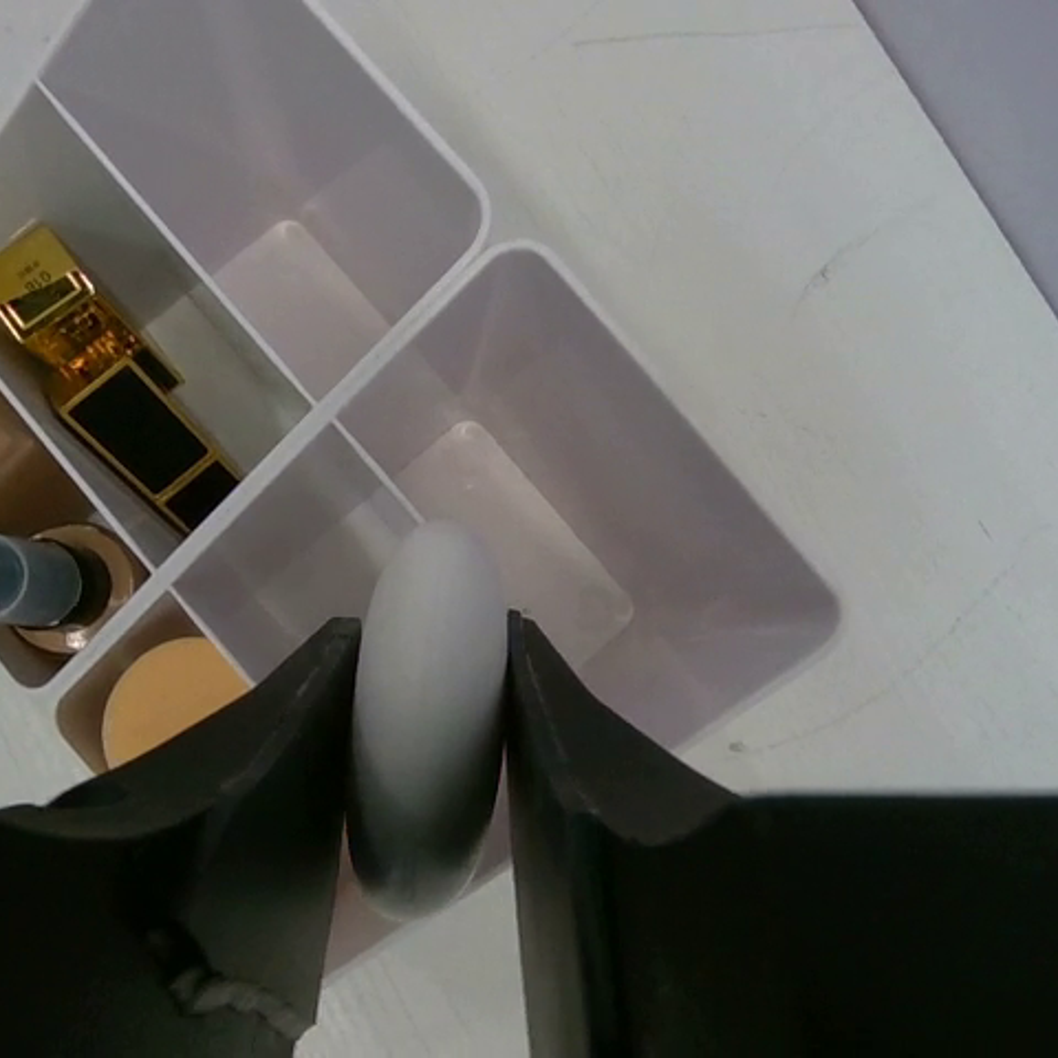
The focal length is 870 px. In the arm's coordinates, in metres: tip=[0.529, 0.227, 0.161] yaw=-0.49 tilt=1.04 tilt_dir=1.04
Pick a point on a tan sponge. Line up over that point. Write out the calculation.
Tan sponge: pixel (170, 702)
Where the gripper would land: (431, 638)
Gap right in the image ≈ -0.058 m
Gap up in the image ≈ -0.013 m
Image right, in the arm's axes = (cos(yaw), sin(yaw)) = (cos(-0.49), sin(-0.49)) = (0.882, -0.471)
Image up, in the arm's axes = (-sin(yaw), cos(yaw)) = (0.471, 0.882)
Move = gap right × image right + gap up × image up = -0.058 × (0.882, -0.471) + (-0.013) × (0.471, 0.882) = (-0.057, 0.016) m
Target = tip + move = (0.529, 0.227) + (-0.057, 0.016) = (0.472, 0.243) m
Distance to move = √((-0.057)² + 0.016²) = 0.059 m
Lined up before the move (within 0.02 m)? 0.059 ≥ 0.02, so no
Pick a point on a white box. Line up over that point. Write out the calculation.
White box: pixel (801, 609)
Where the gripper would land: (431, 638)
Gap right in the image ≈ 0.070 m
Gap up in the image ≈ 0.007 m
Image right, in the arm's axes = (cos(yaw), sin(yaw)) = (cos(-0.49), sin(-0.49)) = (0.882, -0.471)
Image up, in the arm's axes = (-sin(yaw), cos(yaw)) = (0.471, 0.882)
Move = gap right × image right + gap up × image up = 0.070 × (0.882, -0.471) + 0.007 × (0.471, 0.882) = (0.065, -0.027) m
Target = tip + move = (0.529, 0.227) + (0.065, -0.027) = (0.594, 0.200) m
Distance to move = √(0.065² + (-0.027)²) = 0.070 m
Lined up before the move (within 0.02 m)? 0.070 ≥ 0.02, so no
